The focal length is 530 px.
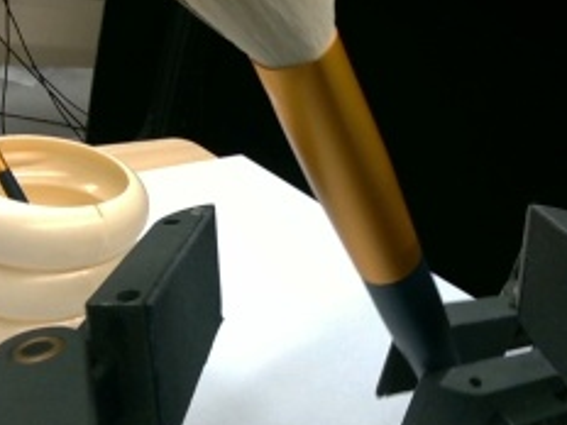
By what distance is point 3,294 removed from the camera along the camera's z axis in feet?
0.851

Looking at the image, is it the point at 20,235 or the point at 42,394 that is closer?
the point at 42,394

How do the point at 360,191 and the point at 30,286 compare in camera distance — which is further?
the point at 30,286

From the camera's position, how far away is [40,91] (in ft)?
7.085

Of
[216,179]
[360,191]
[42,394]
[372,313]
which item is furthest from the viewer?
[216,179]

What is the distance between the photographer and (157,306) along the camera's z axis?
0.068 metres

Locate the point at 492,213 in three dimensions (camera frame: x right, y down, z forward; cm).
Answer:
(43.1, 0.2, 105.5)

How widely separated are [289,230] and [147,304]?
44.2cm

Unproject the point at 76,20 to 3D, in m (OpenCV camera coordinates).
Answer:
(-0.633, -0.594, 1.677)

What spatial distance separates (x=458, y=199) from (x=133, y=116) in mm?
916

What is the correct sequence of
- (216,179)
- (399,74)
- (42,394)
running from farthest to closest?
1. (399,74)
2. (216,179)
3. (42,394)

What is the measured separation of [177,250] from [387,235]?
32 mm

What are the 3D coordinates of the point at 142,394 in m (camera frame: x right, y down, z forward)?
(-0.017, 0.023, 0.068)

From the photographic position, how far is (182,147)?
2.146ft

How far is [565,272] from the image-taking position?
0.083 m

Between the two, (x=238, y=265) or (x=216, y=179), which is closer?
(x=238, y=265)

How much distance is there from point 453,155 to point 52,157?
35.53 inches

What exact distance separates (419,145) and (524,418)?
1.047 meters

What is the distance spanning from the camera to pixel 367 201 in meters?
0.078

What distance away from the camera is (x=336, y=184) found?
0.249 ft

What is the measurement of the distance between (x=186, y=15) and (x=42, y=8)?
0.540 m

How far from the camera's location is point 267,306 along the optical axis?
0.398 m

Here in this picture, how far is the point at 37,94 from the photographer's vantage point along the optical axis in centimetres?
215.0
